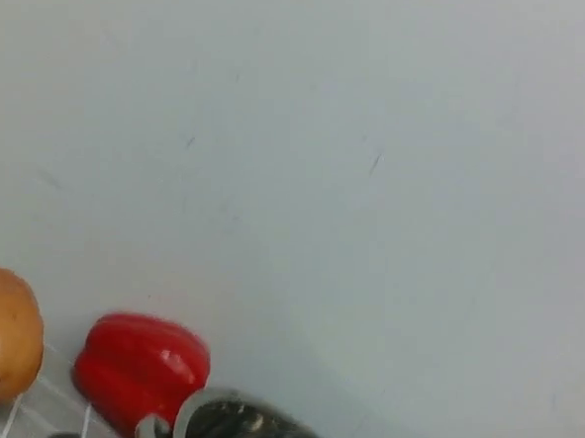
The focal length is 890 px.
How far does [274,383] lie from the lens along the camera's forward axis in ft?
1.979

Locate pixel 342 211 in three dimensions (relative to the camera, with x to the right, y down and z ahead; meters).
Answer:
(0.031, -0.005, 0.571)

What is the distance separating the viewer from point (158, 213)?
1.822ft

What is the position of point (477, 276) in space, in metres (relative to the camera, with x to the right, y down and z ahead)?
(0.118, 0.038, 0.598)

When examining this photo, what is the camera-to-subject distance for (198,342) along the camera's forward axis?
57.0 centimetres

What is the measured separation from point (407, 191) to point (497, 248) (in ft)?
0.235

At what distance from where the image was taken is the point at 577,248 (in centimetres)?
60.0

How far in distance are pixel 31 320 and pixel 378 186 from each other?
23.0cm

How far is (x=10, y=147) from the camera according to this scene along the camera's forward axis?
530 mm

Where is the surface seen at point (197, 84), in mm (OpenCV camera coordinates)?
(-56, -80, 534)

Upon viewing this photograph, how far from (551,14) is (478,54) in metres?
0.045

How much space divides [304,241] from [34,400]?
19.6cm

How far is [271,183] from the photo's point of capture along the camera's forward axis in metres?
0.559

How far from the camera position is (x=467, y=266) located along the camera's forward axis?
594mm

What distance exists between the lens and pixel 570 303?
61.1 cm

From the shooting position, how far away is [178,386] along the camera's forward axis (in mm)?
538

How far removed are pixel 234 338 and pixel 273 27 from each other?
201mm

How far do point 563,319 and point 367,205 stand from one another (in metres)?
0.156
